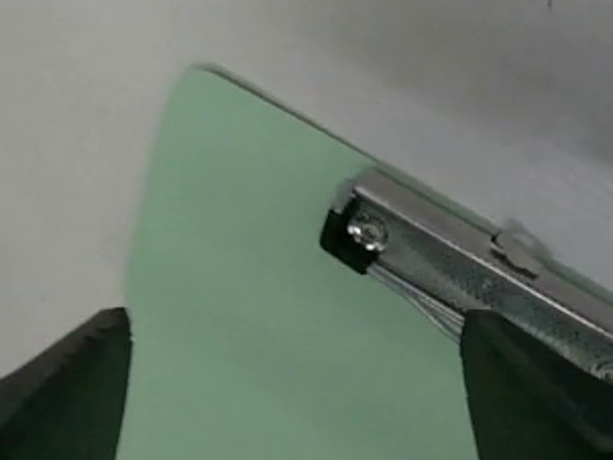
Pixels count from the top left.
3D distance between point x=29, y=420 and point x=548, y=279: 5.4 inches.
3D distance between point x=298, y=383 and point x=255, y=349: 0.7 inches.
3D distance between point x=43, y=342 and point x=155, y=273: 3.3 inches.
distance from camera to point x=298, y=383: 10.1 inches.
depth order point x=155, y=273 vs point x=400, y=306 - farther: Point x=155, y=273.
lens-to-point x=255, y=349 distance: 10.2 inches.
